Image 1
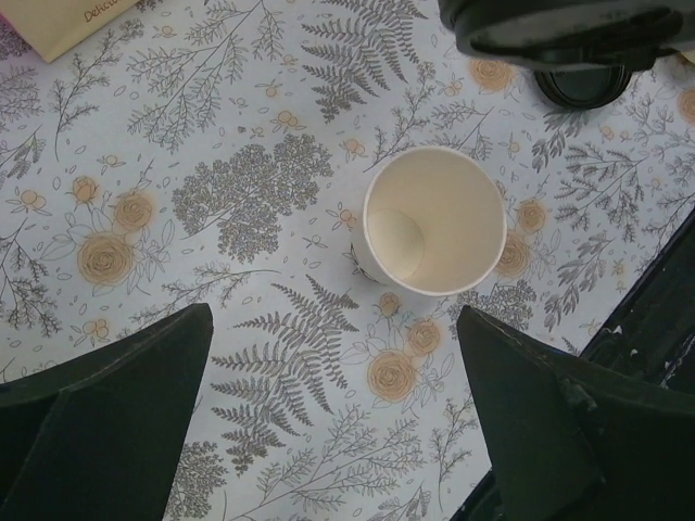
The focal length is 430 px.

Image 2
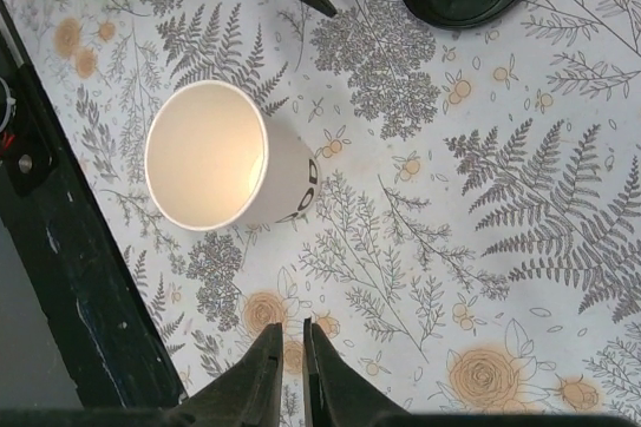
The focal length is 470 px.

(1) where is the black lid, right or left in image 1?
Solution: right
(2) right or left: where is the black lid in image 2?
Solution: right
